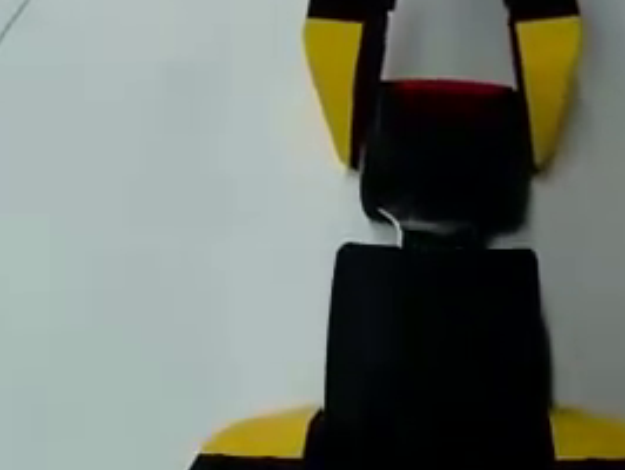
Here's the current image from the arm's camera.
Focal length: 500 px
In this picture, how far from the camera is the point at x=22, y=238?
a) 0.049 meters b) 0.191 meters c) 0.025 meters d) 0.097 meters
b
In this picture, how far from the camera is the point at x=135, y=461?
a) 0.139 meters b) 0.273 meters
a
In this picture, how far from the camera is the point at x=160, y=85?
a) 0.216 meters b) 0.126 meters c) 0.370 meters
a
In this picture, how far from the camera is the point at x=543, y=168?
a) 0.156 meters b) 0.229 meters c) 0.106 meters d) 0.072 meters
a
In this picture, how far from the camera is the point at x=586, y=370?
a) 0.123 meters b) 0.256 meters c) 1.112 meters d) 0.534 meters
a
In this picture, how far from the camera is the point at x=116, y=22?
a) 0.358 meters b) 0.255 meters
b
